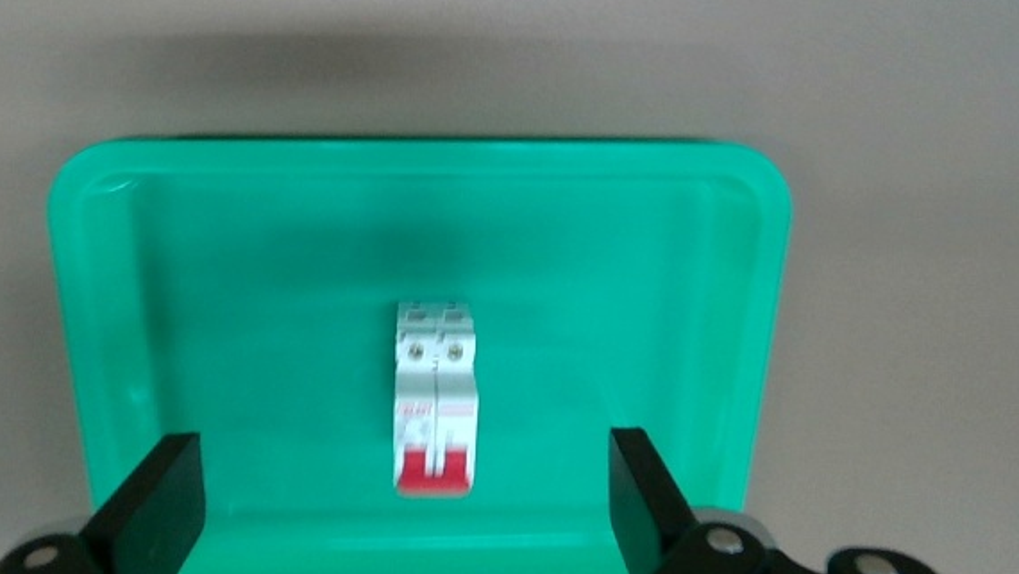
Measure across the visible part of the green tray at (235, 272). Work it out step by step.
Physical size ≈ 33.7 cm
Edges: (74, 377), (764, 377)
Apparent size = 764 - 74 = 690 px
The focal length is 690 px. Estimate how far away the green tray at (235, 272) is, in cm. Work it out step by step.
Distance = focal length * physical size / apparent size = 690 * 33.7 / 690 = 33.7 cm
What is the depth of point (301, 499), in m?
0.38
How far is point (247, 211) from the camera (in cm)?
33.1
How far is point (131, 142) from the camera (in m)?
0.30
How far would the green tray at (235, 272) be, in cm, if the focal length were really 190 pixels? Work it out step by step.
Distance = focal length * physical size / apparent size = 190 * 33.7 / 690 = 9.3 cm
